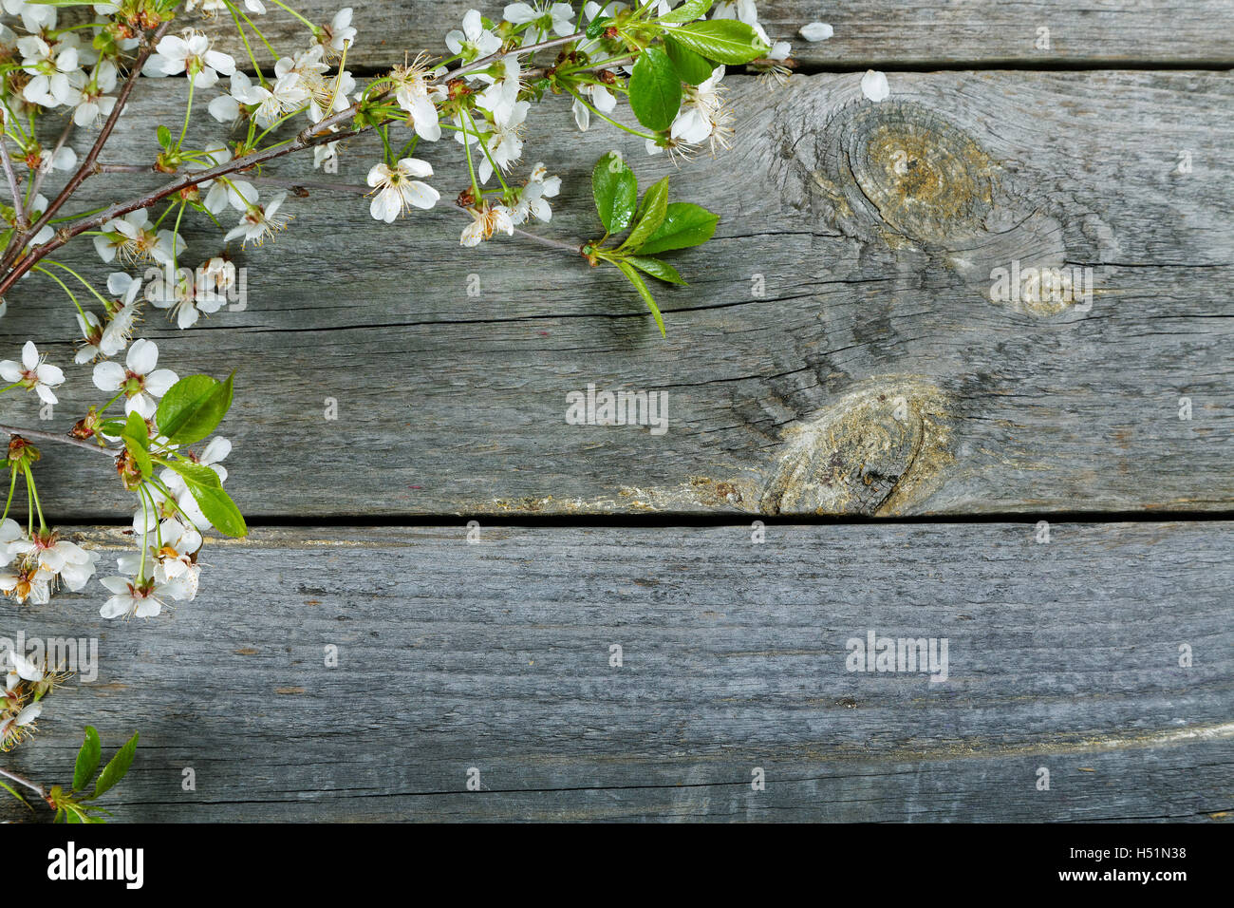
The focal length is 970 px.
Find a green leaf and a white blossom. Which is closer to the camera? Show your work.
Green leaf: pixel (720, 40), depth ~ 24.4 cm
White blossom: pixel (136, 378), depth ~ 27.4 cm
Compare the depths: 24.4 < 27.4
Answer: green leaf
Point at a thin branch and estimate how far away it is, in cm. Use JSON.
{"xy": [366, 192], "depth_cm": 28.4}
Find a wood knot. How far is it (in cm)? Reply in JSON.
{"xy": [864, 452], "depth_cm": 30.7}
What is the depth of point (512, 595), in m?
0.311
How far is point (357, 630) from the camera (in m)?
0.310
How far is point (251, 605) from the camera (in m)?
0.310
